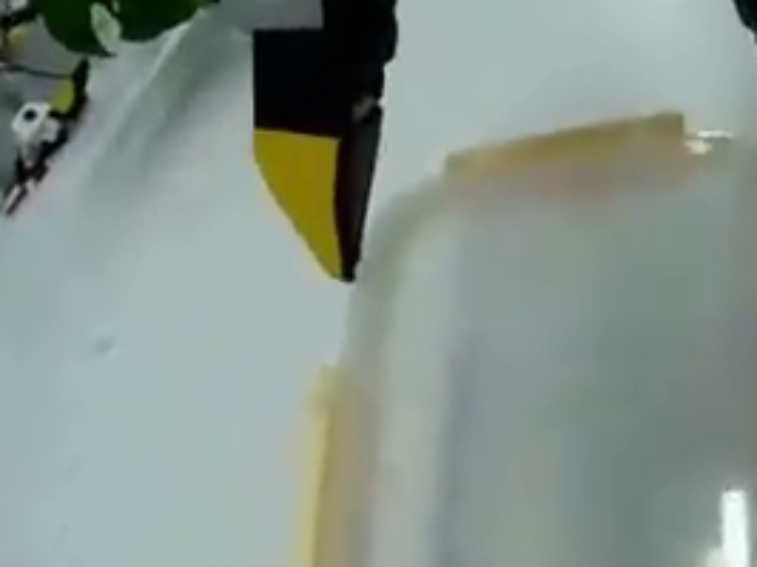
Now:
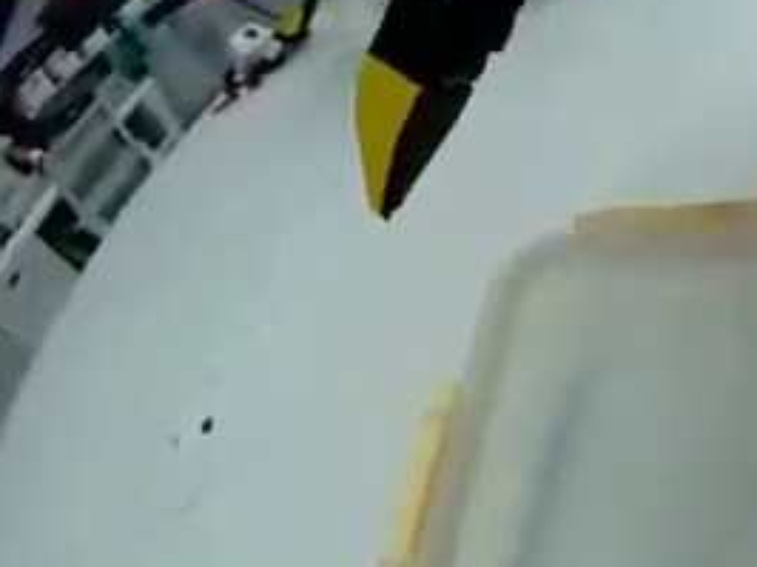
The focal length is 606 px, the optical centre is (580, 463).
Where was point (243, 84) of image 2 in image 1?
[32, 170]
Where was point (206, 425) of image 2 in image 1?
out of view
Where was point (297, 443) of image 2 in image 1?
out of view
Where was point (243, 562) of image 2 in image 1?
out of view
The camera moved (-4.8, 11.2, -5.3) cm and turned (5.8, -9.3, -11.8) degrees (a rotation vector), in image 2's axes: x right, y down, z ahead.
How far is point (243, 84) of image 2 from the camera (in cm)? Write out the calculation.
Match in image 1: (32, 170)
Lens distortion: too large to triangulate
Depth: about 68.9 cm
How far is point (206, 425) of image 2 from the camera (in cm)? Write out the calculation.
Match in image 1: out of view, so can't triangulate
Depth: about 30.8 cm
